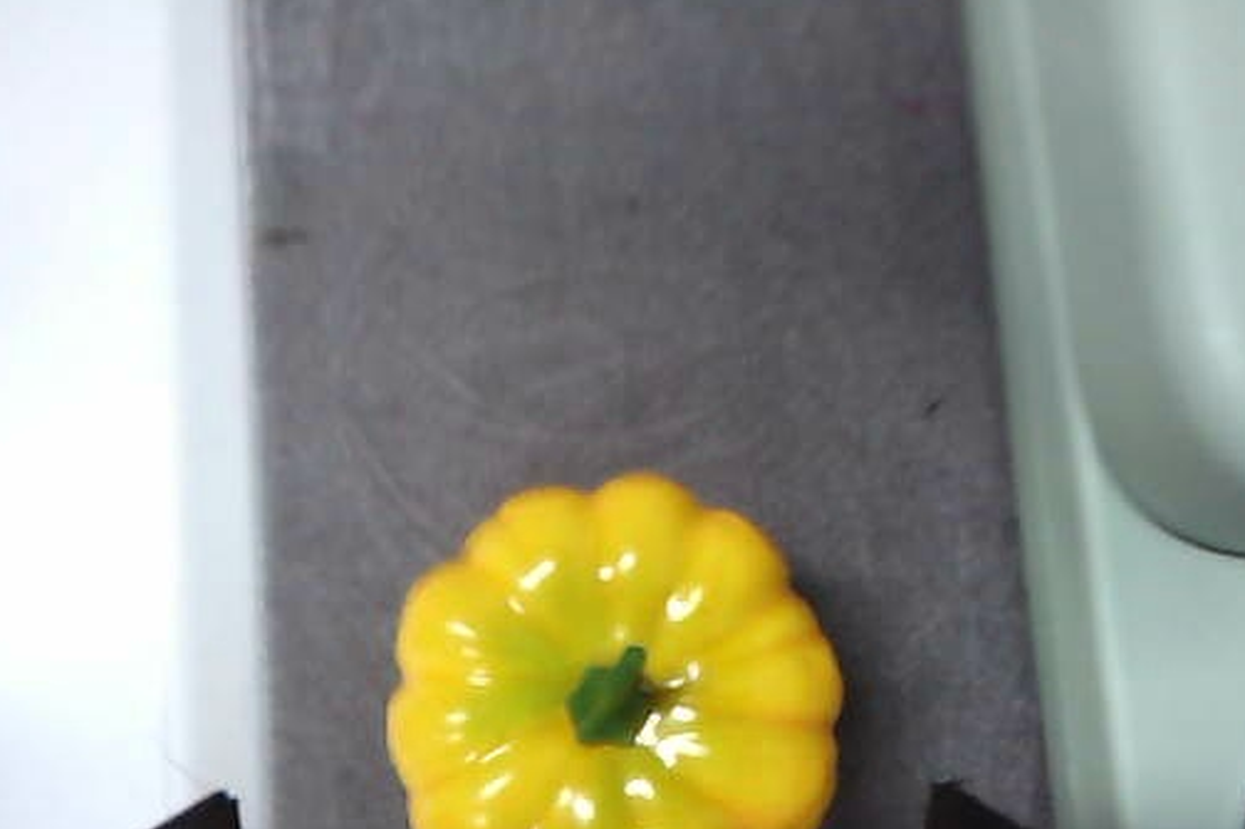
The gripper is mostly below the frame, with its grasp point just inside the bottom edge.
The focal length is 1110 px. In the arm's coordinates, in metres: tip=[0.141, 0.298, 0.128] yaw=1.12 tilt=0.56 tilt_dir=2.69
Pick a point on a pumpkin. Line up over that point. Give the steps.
Pumpkin: at (615, 701)
Going straight down, the gripper lands at: (587, 810)
Error right in the image ≈ 0.004 m
Error up in the image ≈ 0.016 m
Image right, in the arm's axes = (cos(yaw), sin(yaw)) = (cos(1.12), sin(1.12)) = (0.436, 0.900)
Image up, in the arm's axes = (-sin(yaw), cos(yaw)) = (-0.900, 0.436)
Move = error right * image right + error up * image up = 0.004 * (0.436, 0.900) + 0.016 * (-0.900, 0.436) = (-0.013, 0.011) m
New position = tip + move = (0.141, 0.298) + (-0.013, 0.011) = (0.128, 0.309) m
Length of the move = sqrt((-0.013)^2 + 0.011^2) = 0.017 m
Lined up before the move (within 0.02 m)? 0.017 < 0.02, so yes
